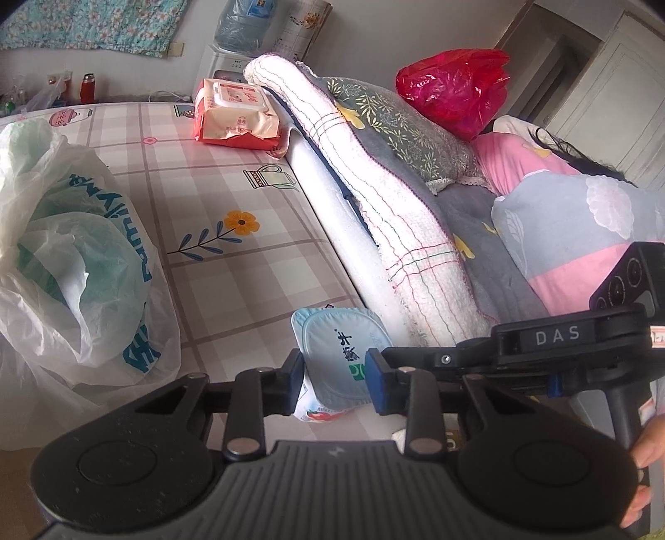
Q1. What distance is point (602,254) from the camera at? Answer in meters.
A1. roughly 0.312 m

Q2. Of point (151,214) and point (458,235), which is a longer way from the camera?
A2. point (458,235)

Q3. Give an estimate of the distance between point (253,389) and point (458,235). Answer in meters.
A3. roughly 0.408 m

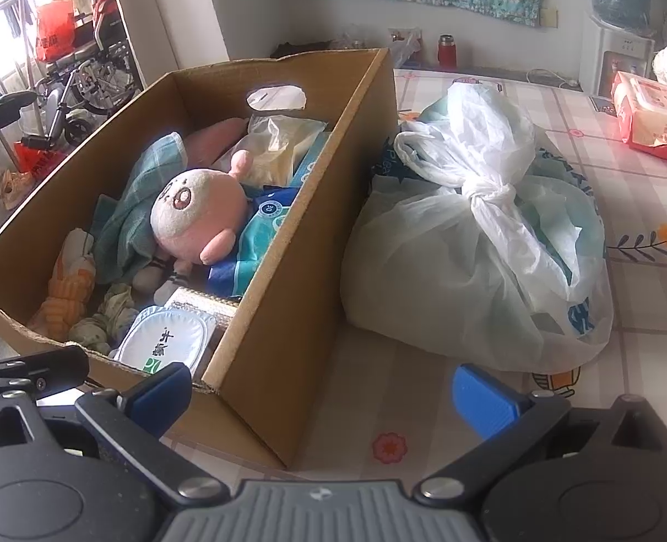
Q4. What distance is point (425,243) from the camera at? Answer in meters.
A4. roughly 0.245 m

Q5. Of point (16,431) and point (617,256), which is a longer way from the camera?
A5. point (617,256)

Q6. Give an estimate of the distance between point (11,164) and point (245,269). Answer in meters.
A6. roughly 2.313 m

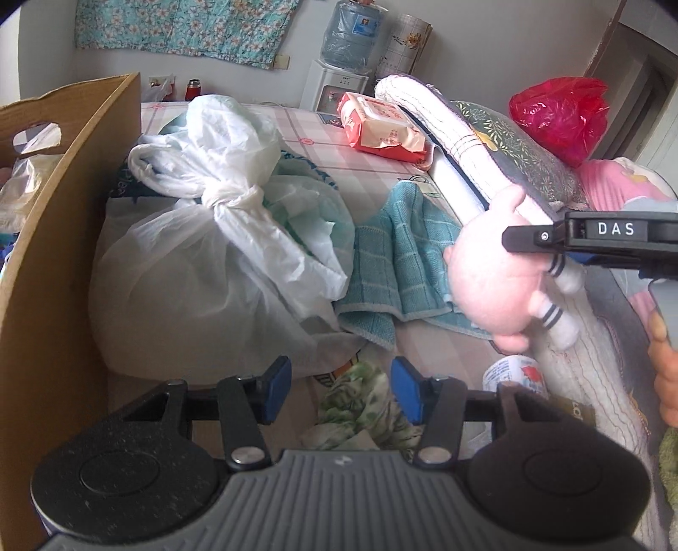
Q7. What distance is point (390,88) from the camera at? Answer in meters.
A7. roughly 0.567 m

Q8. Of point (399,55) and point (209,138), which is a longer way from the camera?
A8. point (399,55)

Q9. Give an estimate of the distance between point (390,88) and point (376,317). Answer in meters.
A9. roughly 0.560 m

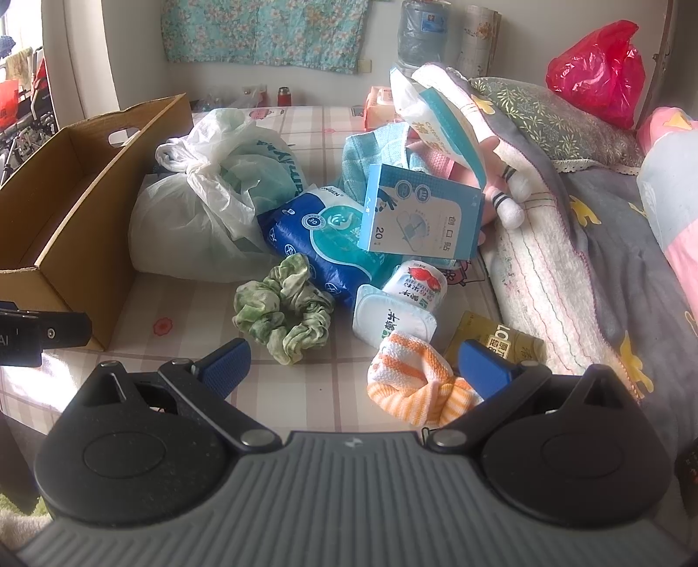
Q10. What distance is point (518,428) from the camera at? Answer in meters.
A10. roughly 0.056 m

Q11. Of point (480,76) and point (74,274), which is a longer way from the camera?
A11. point (480,76)

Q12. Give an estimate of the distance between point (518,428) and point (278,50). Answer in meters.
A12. roughly 2.074 m

